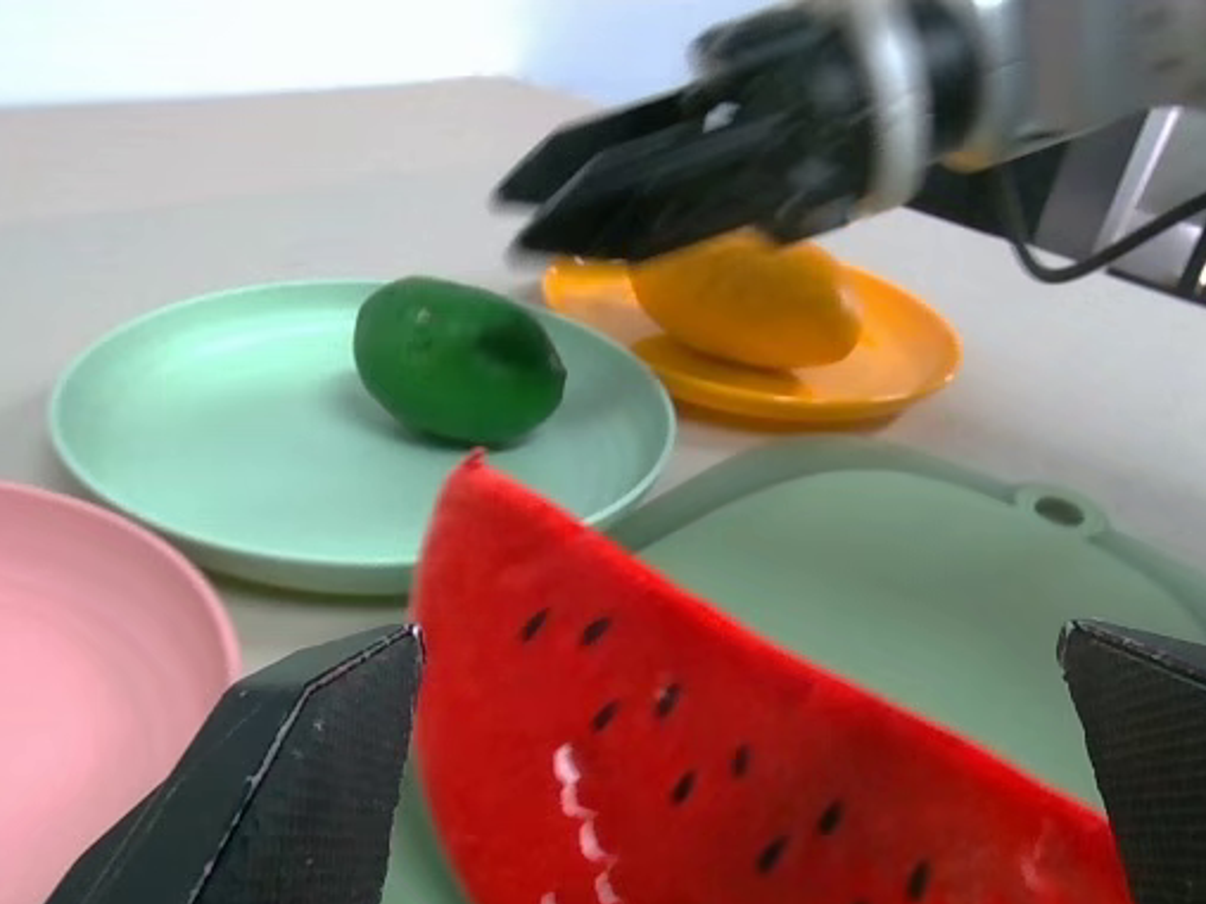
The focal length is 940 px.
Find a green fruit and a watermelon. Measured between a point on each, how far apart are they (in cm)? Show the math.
Green fruit: pixel (466, 368), depth ≈ 30.5 cm
Watermelon: pixel (794, 902), depth ≈ 13.3 cm
Difference in the image plane ≈ 14.0 cm
Depth difference = 30.5 − 13.3 = 17.2 cm
Total distance = √(difference in the image plane² + depth difference²) = √(14.0² + 17.2²) = 22.2 cm
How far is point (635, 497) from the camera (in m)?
0.286
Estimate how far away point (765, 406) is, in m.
0.360
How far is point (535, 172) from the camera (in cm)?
31.7
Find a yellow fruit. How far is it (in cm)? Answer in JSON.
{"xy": [741, 297], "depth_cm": 36.9}
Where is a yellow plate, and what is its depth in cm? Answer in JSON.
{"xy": [905, 357], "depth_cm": 43.0}
